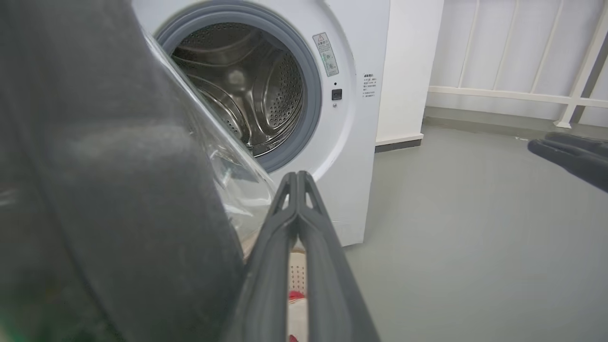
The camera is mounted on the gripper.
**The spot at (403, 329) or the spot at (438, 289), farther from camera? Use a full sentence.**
Comparing the spot at (438, 289) and the spot at (403, 329), the more distant object is the spot at (438, 289).

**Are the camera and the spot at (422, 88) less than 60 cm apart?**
No

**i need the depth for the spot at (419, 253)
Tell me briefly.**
The spot at (419, 253) sits 70.4 cm from the camera.

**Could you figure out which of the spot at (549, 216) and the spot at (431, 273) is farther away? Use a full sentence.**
Of the spot at (549, 216) and the spot at (431, 273), the one farther from the camera is the spot at (549, 216).

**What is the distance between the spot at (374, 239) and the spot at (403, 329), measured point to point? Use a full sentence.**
From the spot at (374, 239) to the spot at (403, 329) it is 27.5 cm.

